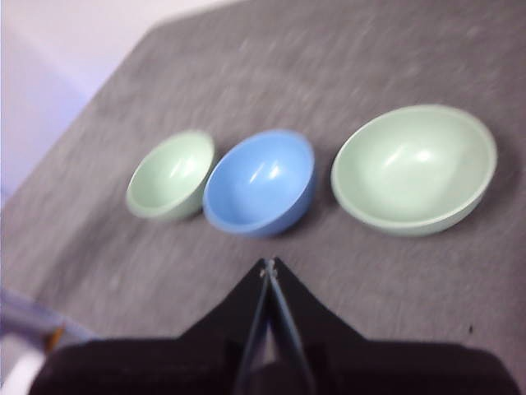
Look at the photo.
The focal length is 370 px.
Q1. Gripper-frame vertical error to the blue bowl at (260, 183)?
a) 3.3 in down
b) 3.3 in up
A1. a

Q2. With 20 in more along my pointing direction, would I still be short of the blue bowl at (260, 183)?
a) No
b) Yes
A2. a

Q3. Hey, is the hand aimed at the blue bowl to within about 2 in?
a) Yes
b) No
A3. b

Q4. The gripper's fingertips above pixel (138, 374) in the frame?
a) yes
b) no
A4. a

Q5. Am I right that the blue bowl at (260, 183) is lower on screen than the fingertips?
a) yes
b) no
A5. b

